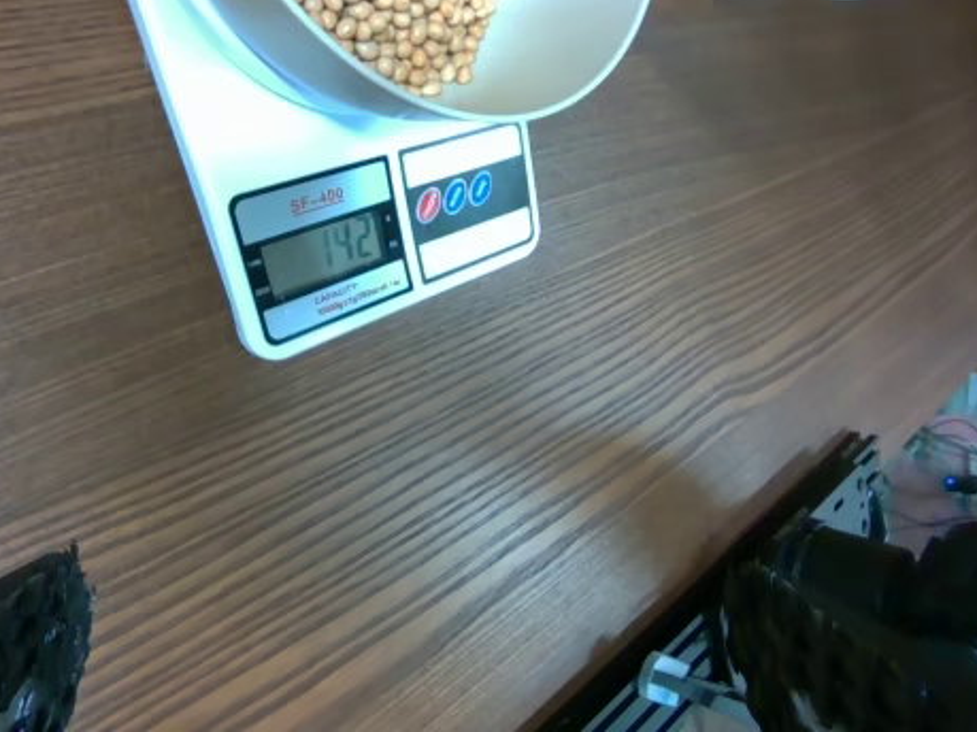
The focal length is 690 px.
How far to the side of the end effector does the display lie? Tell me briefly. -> 0.035 meters left.
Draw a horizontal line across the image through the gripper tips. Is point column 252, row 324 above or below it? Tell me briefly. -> In the image, point column 252, row 324 is above the gripper tips.
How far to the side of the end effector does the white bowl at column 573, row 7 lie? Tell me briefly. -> 0.053 meters right.
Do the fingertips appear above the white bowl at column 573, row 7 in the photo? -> No.
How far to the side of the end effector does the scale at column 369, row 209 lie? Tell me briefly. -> 0.021 meters left.
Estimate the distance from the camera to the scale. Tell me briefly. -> I'd say 0.267 meters.
